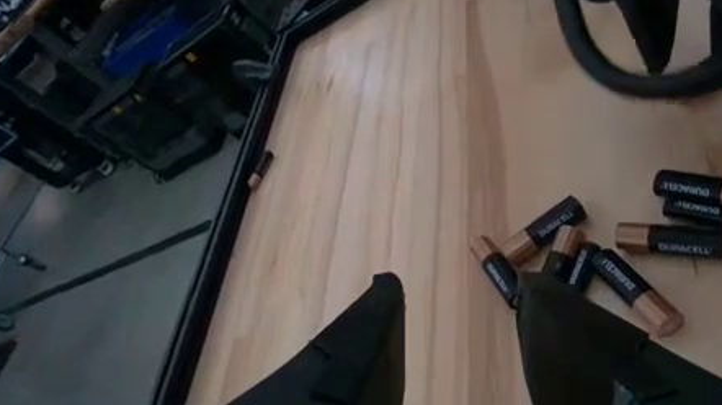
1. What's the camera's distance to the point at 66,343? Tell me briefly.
Approximately 107.4 inches.
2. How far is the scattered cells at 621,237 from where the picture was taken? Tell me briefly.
Approximately 9.8 inches.
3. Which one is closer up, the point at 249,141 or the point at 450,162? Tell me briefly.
The point at 450,162, I think.
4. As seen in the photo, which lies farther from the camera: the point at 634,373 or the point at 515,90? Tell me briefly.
Looks like the point at 515,90.
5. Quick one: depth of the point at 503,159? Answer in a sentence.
I'd estimate 13.6 inches.
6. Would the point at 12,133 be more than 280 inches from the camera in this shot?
Nope
